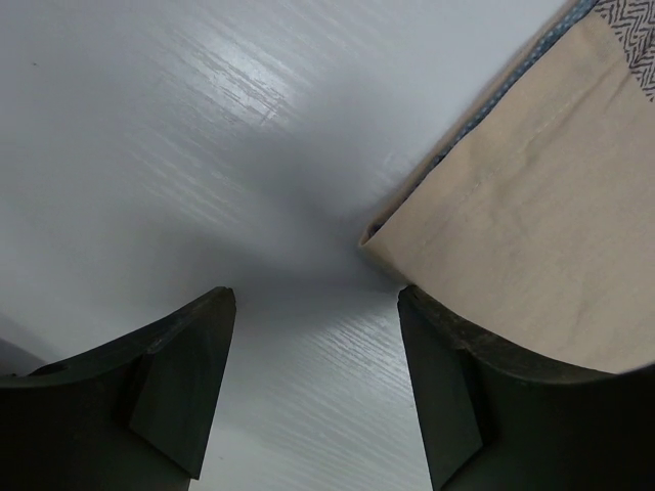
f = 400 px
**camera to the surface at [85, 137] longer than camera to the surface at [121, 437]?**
yes

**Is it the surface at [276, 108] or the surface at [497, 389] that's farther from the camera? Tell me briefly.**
I think the surface at [276, 108].

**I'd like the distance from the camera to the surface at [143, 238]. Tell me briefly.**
Somewhere near 5.4 inches.

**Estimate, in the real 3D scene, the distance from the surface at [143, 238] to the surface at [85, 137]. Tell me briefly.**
They're about 1.5 inches apart.

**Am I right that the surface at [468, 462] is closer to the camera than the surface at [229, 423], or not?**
yes

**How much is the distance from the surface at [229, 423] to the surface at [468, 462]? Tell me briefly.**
I'd say 4.3 inches.

